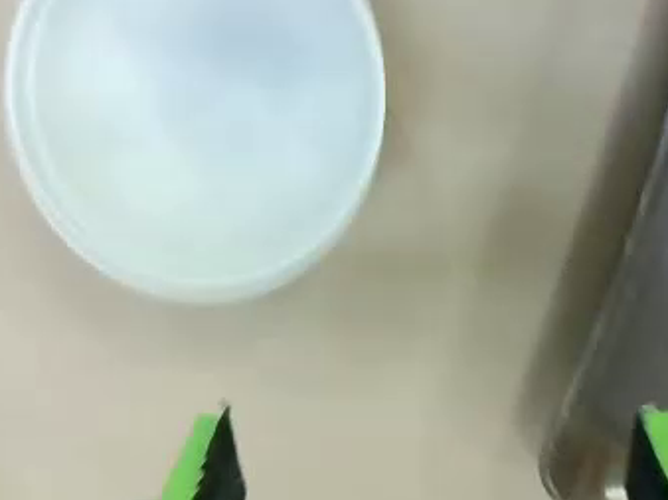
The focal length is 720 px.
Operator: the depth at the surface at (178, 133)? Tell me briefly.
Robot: It's about 24.7 centimetres away.
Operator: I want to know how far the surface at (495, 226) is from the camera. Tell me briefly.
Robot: Roughly 24.8 centimetres.
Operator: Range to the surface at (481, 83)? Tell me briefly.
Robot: Somewhere near 23.1 centimetres.
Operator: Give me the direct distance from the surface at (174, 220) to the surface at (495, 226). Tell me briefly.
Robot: ~11.3 centimetres
